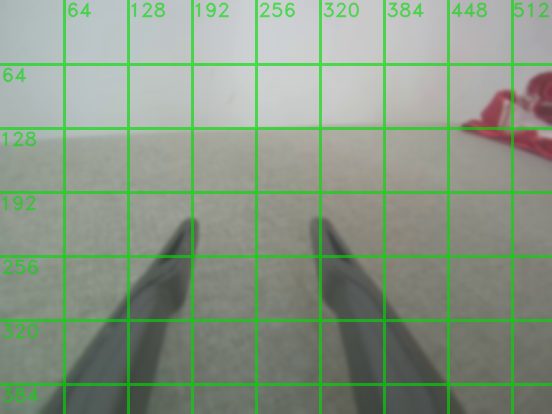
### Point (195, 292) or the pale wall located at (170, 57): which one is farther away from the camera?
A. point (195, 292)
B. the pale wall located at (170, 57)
B

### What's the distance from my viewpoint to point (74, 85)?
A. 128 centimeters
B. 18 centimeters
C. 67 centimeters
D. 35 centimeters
D

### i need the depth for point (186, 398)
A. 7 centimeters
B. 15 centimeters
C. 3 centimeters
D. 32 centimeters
A

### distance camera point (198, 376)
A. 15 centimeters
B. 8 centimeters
B

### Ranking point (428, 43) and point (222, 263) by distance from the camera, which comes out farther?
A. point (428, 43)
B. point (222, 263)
A

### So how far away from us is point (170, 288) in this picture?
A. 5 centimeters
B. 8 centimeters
B

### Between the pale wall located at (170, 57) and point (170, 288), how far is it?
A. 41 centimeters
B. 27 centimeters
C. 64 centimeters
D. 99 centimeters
A

